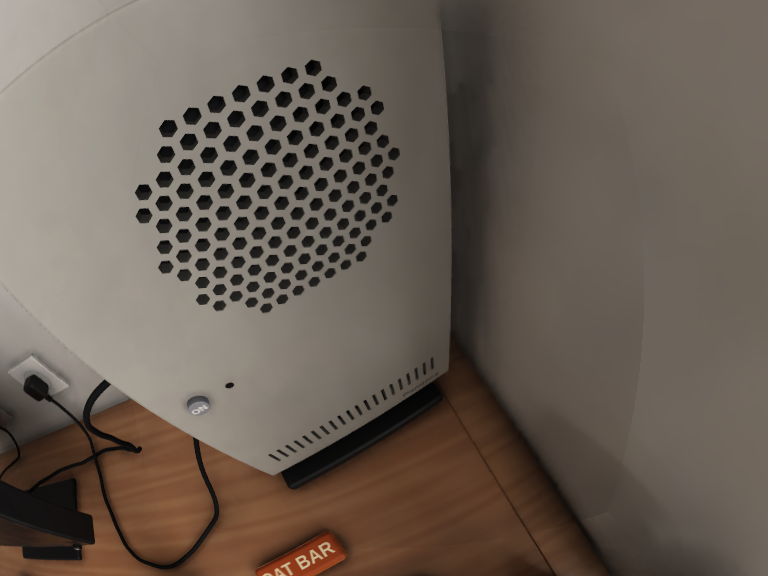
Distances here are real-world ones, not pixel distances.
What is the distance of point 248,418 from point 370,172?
0.600 ft

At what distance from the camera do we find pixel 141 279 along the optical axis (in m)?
0.113

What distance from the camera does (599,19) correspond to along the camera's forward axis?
0.252ft

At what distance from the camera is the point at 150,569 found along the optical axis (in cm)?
23.0

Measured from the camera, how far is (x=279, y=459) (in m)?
0.277

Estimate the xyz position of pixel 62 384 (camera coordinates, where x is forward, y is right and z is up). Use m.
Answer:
(0.313, -0.481, -0.144)

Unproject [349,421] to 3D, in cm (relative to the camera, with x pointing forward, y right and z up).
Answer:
(29.6, -3.3, -12.7)

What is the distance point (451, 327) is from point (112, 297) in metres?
0.363

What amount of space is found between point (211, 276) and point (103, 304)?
0.053 meters

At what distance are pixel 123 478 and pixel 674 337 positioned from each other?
0.598 meters

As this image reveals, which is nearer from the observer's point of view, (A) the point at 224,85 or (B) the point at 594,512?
(A) the point at 224,85

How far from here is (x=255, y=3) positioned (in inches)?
2.99

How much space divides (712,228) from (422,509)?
328 mm

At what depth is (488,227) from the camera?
23.3cm

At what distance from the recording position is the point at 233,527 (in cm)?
27.8

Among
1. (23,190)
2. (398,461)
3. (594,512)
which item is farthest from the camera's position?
(398,461)

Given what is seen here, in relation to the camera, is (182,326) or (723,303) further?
(182,326)

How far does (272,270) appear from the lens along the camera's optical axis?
151 millimetres

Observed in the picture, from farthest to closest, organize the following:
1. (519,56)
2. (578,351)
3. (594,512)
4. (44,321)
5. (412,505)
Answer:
(412,505) > (594,512) > (578,351) > (519,56) > (44,321)

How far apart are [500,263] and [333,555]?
0.308m

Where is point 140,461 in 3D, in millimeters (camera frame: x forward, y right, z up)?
(333, -343, -245)

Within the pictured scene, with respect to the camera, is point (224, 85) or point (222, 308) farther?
point (222, 308)

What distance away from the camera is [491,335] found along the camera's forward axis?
0.302m
